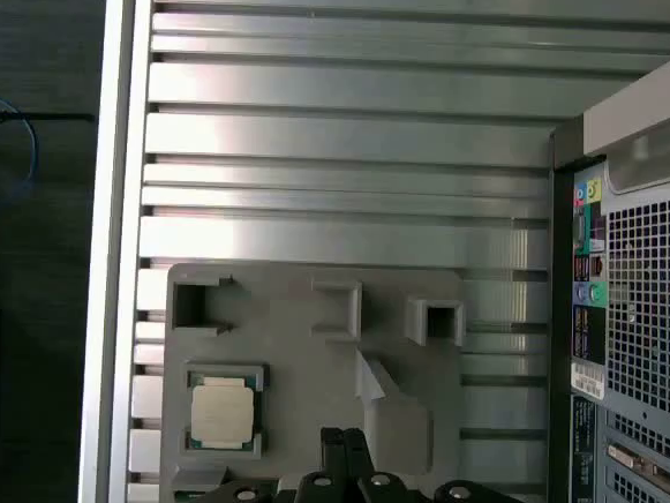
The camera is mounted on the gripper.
distance from the chip at pixel column 225, row 412 to the spot at pixel column 9, row 155: 49 inches
distance between the spot at pixel column 466, row 136 and the spot at pixel column 384, row 351: 7 inches
camera depth of the chip at pixel column 225, row 412: 12 inches
